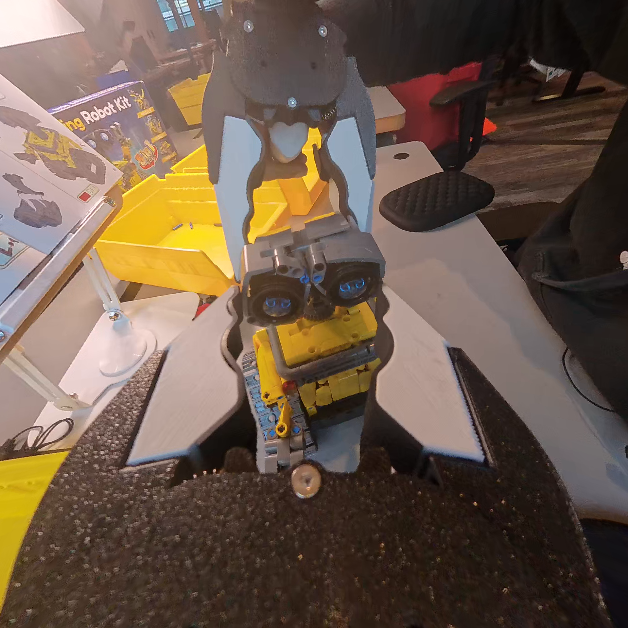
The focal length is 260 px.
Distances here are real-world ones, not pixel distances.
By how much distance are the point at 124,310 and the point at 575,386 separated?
0.585m

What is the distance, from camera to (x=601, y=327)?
9.19 inches

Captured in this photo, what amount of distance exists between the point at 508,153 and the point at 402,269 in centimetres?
234.6

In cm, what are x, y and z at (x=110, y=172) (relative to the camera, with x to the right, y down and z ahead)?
(-25.7, -17.9, 33.3)

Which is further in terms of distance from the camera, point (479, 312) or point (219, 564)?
point (479, 312)

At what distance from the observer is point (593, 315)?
24.1cm

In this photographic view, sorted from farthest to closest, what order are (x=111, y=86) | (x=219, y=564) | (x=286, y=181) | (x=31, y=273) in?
(x=111, y=86) > (x=286, y=181) > (x=31, y=273) > (x=219, y=564)

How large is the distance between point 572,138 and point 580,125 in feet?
0.869

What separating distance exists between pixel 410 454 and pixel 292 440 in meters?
0.119

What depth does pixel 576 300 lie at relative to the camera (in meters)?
0.253

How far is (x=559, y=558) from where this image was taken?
1.80 inches

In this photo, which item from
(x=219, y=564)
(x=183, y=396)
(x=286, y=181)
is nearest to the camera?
(x=219, y=564)

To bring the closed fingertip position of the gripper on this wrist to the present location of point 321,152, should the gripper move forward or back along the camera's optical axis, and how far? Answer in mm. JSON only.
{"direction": "forward", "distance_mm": 31}

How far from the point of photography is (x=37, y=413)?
0.329m

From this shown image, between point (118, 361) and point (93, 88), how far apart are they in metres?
0.562

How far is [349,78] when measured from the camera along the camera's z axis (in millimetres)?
169

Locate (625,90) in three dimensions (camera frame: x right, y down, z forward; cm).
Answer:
(275.5, -197.6, 233.2)

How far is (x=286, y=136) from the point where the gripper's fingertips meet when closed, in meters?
0.122

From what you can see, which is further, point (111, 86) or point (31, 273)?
point (111, 86)

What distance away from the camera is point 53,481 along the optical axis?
5.5 centimetres

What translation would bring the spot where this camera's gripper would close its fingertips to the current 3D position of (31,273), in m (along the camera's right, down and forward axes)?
(-0.228, -0.018, 0.060)

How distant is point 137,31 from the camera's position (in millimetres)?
565

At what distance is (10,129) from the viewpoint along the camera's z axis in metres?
0.255

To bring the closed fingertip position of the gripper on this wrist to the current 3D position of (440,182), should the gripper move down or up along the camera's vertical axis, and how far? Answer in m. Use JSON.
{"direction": "up", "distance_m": 0.226}

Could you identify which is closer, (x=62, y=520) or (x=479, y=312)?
(x=62, y=520)

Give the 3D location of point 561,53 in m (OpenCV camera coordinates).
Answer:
(0.238, -0.250, 0.253)

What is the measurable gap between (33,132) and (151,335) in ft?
0.814
